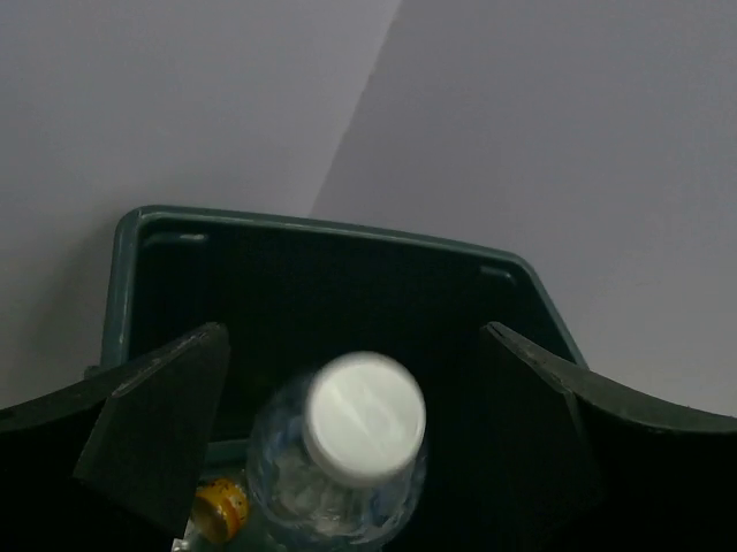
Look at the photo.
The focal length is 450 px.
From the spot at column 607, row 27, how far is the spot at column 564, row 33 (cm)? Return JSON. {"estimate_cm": 3.0}
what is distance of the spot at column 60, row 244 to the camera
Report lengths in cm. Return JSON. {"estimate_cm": 25.4}
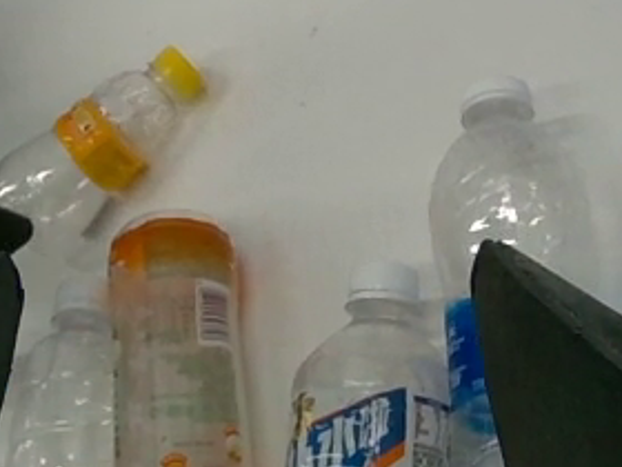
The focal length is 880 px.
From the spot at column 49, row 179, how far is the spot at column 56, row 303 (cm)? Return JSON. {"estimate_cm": 9.1}
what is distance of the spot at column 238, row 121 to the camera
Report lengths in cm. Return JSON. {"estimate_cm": 51.8}
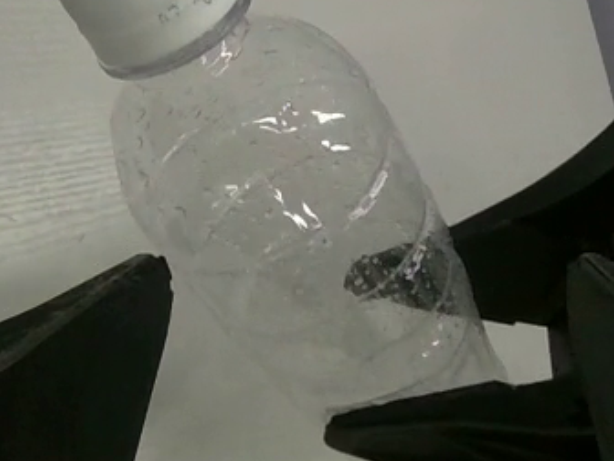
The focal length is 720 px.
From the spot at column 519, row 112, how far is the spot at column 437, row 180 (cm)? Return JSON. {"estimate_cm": 13.0}
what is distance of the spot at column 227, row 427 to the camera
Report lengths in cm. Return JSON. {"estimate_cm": 34.3}
